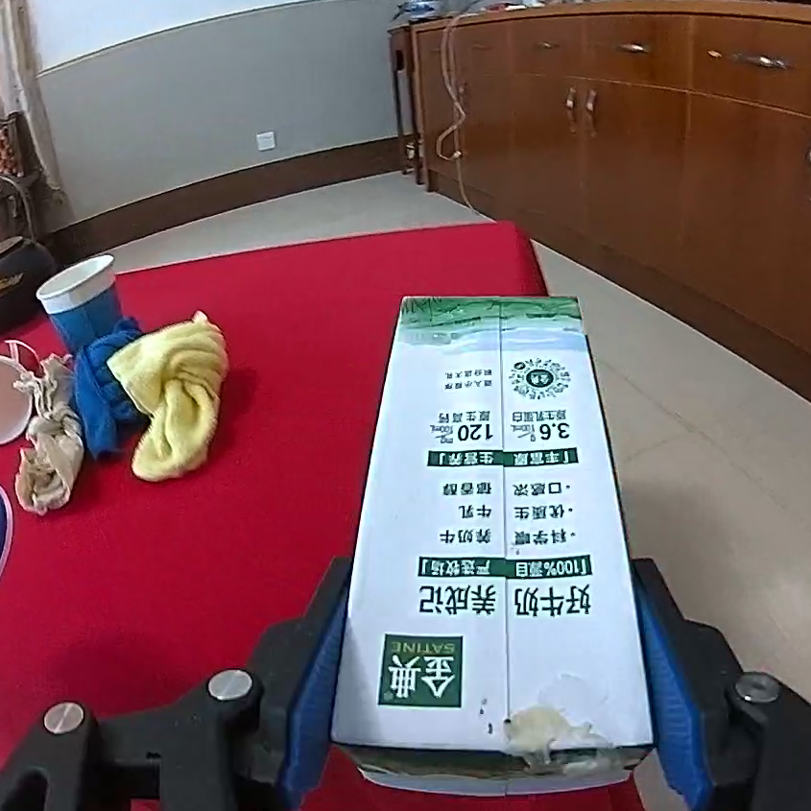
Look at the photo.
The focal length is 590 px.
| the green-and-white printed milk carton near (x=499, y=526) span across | 0.051 m |
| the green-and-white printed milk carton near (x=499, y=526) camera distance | 0.111 m |
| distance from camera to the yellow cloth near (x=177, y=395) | 0.313 m |
